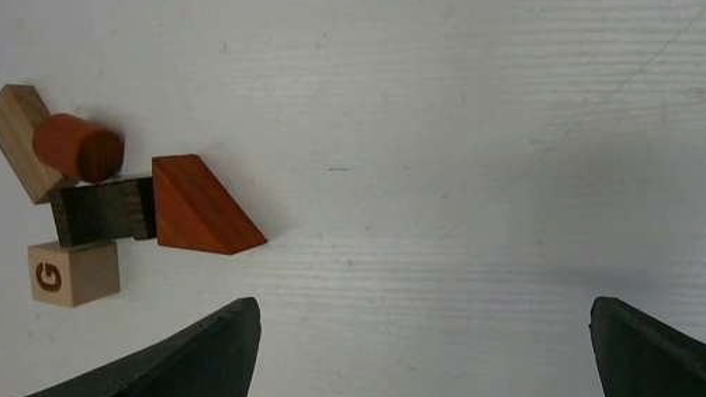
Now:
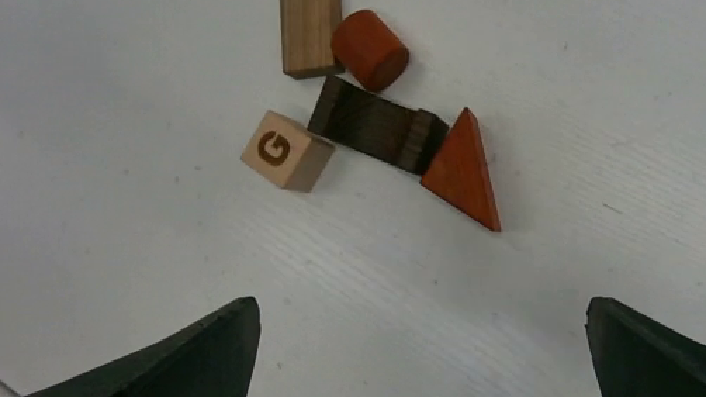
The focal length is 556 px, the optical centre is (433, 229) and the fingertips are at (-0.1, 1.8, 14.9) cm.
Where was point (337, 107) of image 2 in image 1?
[71, 215]
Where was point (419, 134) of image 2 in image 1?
[134, 203]
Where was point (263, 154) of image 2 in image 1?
[44, 286]
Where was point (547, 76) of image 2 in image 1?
[226, 81]
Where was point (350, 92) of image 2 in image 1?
[73, 195]
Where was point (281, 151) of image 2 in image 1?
[54, 276]
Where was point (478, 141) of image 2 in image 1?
[191, 177]
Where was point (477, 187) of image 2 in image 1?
[198, 222]
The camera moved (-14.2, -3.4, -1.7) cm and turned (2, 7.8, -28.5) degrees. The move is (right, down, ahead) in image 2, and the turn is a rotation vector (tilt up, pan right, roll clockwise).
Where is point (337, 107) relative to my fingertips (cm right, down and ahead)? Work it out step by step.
Same point in image 1: (71, 215)
Lens distortion: small
Without the rotation = (71, 215) rotated by (-2, -7.8, 28.5) degrees = (11, 26)
Disparity in x = 11 - 337 = -326 px
Pixels from centre = 11 - 433 = -422 px
Depth = (focal length · move right - pixels from centre · move ahead) / disparity = (556 · (-14.2) - (-422) · (-1.7)) / (-326) = (-7895.2 - 717.4) / (-326) = -8612.6 / (-326) = 26.4 cm
Right of the camera = (x - centre x) · depth / focal length = (337 - 433) · 26.4 / 556 = -4.6 cm
Down from the camera = (y - centre y) · depth / focal length = (107 - 229) · 26.4 / 556 = -5.8 cm
Offset = (right, down, depth) - fingertips = (-4.6, -5.8, 26.4) - (-0.1, 1.8, 14.9) = (-4.5, -7.6, 11.5) cm
Would closing now pinch that exact spot? no
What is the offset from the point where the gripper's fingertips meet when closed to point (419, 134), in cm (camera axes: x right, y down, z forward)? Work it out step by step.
Same point in image 1: (134, 203)
Lens distortion: small
Without the rotation = (134, 203) rotated by (-2, -7.8, 28.5) degrees = (83, 51)
Disparity in x = 83 - 419 = -336 px
Pixels from centre = 83 - 433 = -350 px
Depth = (focal length · move right - pixels from centre · move ahead) / disparity = (556 · (-14.2) - (-350) · (-1.7)) / (-336) = (-7895.2 - 595) / (-336) = -8490.2 / (-336) = 25.3 cm
Right of the camera = (x - centre x) · depth / focal length = (419 - 433) · 25.3 / 556 = -0.6 cm
Down from the camera = (y - centre y) · depth / focal length = (134 - 229) · 25.3 / 556 = -4.3 cm
Offset = (right, down, depth) - fingertips = (-0.6, -4.3, 25.3) - (-0.1, 1.8, 14.9) = (-0.5, -6.1, 10.4) cm
Would closing now pinch that exact spot? no
